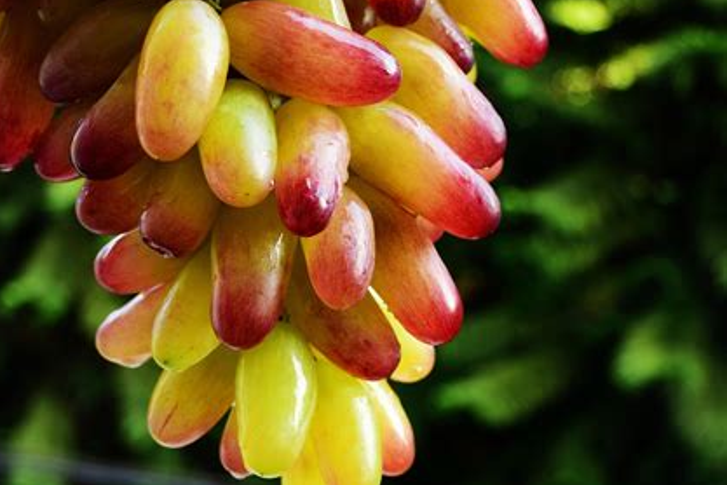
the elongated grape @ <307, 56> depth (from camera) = 14.4 inches
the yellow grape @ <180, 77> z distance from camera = 14.2 inches
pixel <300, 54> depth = 14.4 inches
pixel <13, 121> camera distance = 15.4 inches
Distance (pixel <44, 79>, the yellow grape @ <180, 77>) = 1.4 inches
